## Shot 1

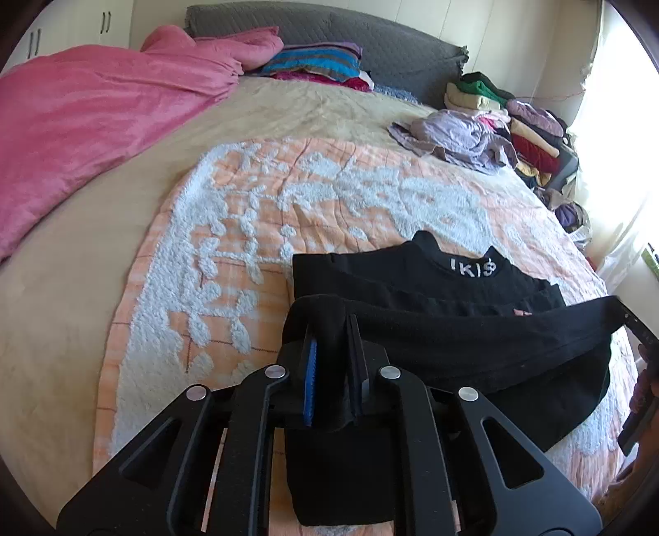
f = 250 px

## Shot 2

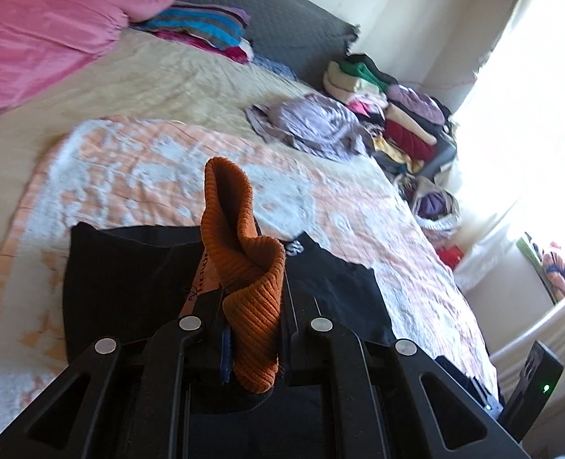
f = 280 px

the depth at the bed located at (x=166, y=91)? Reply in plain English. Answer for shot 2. Its depth is about 66.6 centimeters.
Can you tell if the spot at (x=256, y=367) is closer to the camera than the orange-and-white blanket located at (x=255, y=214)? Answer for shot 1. Yep
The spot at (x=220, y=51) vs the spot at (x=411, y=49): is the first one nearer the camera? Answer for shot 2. Yep
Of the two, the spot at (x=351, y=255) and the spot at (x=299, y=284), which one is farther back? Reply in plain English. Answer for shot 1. The spot at (x=351, y=255), I'd say.
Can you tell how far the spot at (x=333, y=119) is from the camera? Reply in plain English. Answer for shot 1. I'd estimate 64.9 centimeters.
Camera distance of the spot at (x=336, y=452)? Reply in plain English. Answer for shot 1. Maybe 11.8 centimeters.
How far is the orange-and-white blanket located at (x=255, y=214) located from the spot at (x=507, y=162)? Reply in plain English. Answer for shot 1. The distance is about 87.9 centimeters.
